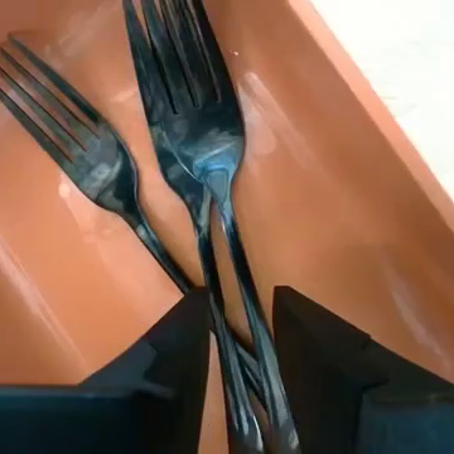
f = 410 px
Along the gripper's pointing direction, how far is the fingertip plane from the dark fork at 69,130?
4.2 centimetres in the pointing direction.
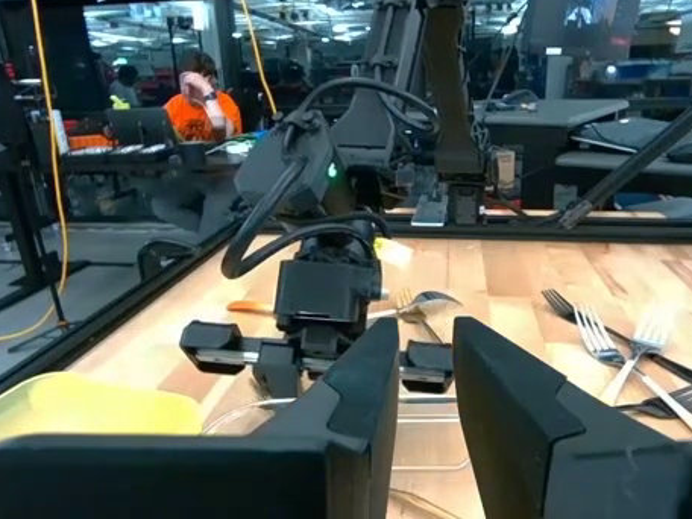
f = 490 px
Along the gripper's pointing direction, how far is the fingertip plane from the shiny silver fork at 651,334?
30.8 centimetres in the pointing direction.
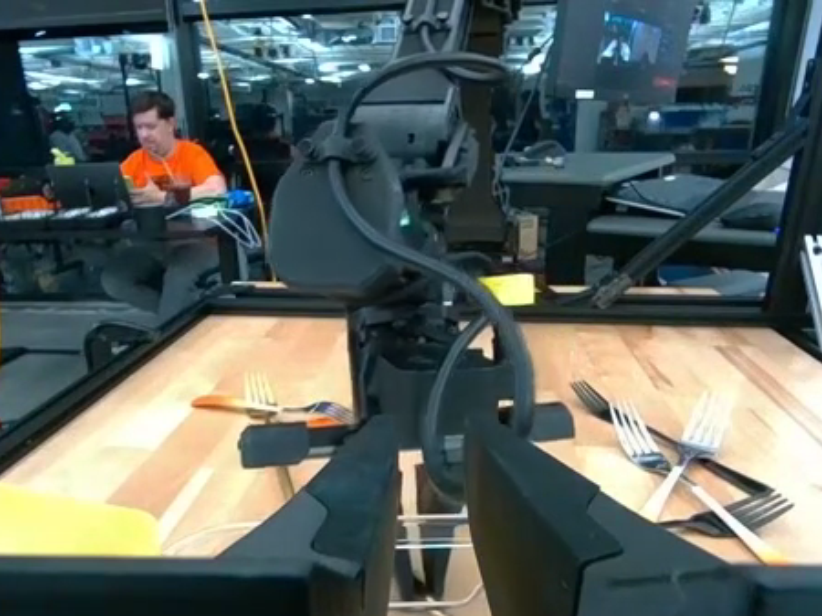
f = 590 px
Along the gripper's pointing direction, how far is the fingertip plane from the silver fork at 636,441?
30.5 centimetres in the pointing direction.
